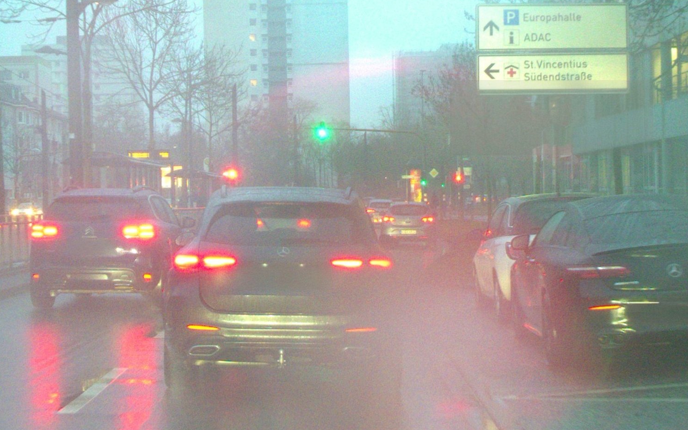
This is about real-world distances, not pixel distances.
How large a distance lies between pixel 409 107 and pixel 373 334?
57.3 ft

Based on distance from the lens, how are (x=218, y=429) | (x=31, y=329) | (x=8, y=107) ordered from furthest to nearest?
(x=8, y=107)
(x=31, y=329)
(x=218, y=429)

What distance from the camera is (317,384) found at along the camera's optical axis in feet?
37.1

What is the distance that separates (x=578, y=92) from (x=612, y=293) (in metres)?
16.2

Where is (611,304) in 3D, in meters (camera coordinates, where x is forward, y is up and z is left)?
(12.59, -0.71, -2.12)

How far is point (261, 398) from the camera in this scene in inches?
444

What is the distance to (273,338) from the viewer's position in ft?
37.1

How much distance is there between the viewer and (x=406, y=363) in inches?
448

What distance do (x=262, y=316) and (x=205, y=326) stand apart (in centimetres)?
41

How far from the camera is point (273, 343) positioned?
11.3 m

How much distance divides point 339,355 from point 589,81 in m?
17.9

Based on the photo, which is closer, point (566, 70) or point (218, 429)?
point (218, 429)

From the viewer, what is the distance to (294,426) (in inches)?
444

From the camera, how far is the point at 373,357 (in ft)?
37.2

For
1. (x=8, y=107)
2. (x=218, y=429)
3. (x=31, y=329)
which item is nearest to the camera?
(x=218, y=429)

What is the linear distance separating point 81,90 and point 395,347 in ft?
86.2

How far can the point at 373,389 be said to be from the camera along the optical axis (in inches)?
446

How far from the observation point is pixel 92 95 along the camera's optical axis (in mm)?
36518

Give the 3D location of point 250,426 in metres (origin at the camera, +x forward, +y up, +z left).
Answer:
(11.26, -1.50, 0.66)

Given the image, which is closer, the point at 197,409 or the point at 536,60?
the point at 197,409

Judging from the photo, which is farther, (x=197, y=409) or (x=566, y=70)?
(x=566, y=70)

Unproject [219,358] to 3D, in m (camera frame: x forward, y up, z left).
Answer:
(11.28, -1.01, 0.89)

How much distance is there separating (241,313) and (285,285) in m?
0.37
